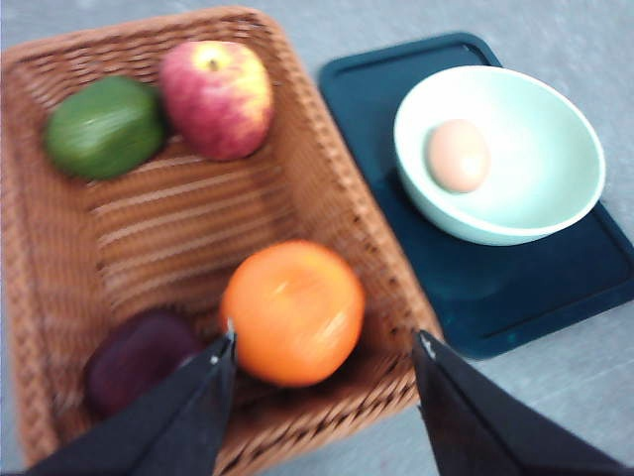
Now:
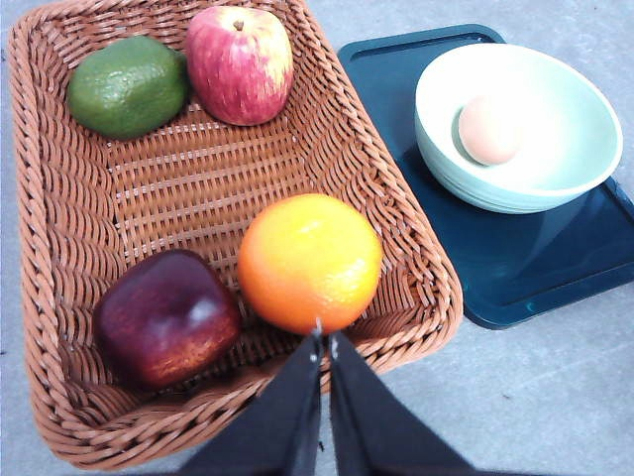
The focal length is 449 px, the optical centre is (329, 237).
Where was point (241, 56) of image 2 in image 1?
[215, 99]
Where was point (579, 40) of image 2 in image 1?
[568, 43]
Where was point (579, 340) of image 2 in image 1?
[559, 369]
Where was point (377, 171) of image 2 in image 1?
[355, 217]
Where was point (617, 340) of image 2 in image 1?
[598, 368]
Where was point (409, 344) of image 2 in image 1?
[389, 399]
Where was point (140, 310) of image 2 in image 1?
[120, 381]
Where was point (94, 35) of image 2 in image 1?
[70, 72]
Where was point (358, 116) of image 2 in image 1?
[336, 156]
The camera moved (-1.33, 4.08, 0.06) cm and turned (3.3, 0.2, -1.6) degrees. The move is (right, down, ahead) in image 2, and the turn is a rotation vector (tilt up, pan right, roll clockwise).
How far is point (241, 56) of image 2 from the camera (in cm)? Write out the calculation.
Same point in image 1: (215, 99)
Lens distortion: small
Without the rotation = (215, 99) rotated by (-3.3, -0.2, 1.6) degrees = (219, 124)
Disparity in y = 124 − 56 = 68 px
Pixels from centre = 124 − 237 = -113 px
Depth = (focal length × move down − pixels from centre × move ahead) / disparity = (449 × 4.08 − (-113) × 0.06) / 68 = (1831.92 − (-6.78)) / 68 = 1838.7 / 68 = 27.0 cm
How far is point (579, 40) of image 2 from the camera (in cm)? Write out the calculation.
Same point in image 1: (568, 43)
Lens distortion: small
Without the rotation = (568, 43) rotated by (-3.3, -0.2, 1.6) degrees = (566, 80)
Disparity in y = 80 − 40 = 40 px
Pixels from centre = 80 − 237 = -157 px
Depth = (focal length × move down − pixels from centre × move ahead) / disparity = (449 × 4.08 − (-157) × 0.06) / 40 = (1831.92 − (-9.42)) / 40 = 1841.34 / 40 = 46.0 cm
